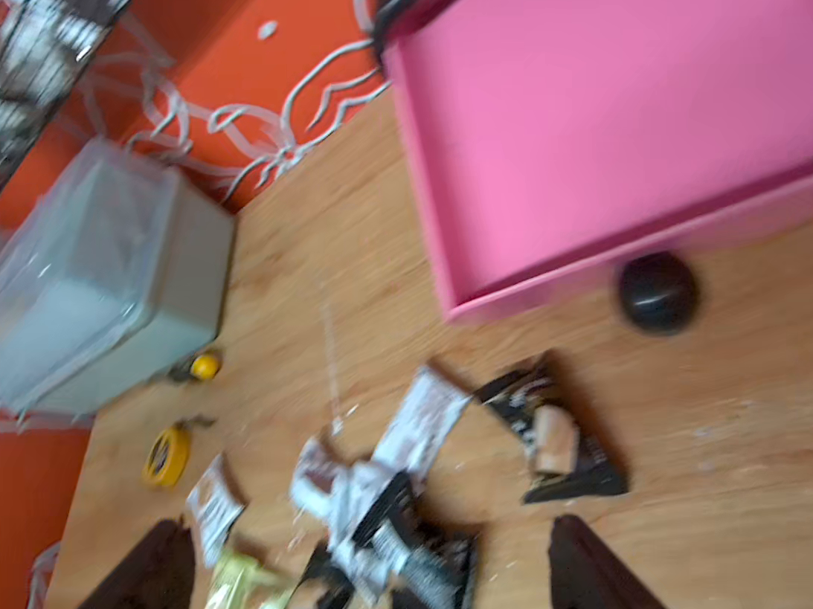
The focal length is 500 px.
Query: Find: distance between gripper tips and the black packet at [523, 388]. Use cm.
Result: about 21.8cm
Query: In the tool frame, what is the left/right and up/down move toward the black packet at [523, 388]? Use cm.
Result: right 8.9cm and down 10.4cm
